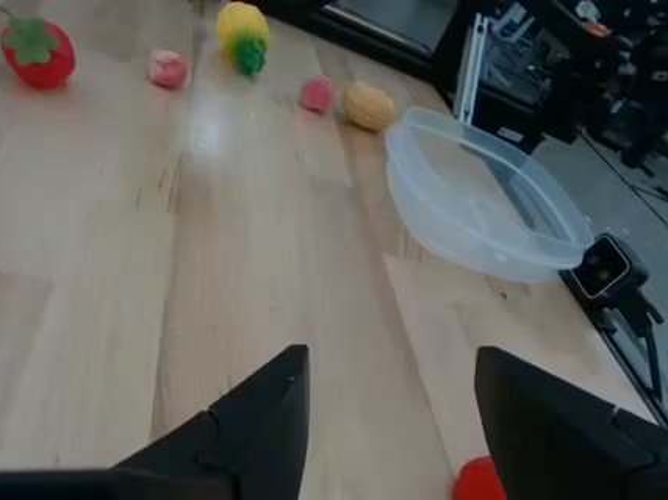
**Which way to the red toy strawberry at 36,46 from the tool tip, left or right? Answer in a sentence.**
Measured against the claw, the red toy strawberry at 36,46 lies left.

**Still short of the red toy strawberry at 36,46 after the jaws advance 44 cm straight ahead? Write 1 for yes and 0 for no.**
0

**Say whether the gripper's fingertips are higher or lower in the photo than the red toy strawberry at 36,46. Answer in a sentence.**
The gripper's fingertips are lower in the photo.

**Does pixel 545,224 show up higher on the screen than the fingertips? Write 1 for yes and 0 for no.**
1.

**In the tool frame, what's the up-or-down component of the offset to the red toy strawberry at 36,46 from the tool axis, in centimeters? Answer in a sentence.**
In the tool frame, the up-or-down offset from the tool line to the red toy strawberry at 36,46 is 8.8 cm up.

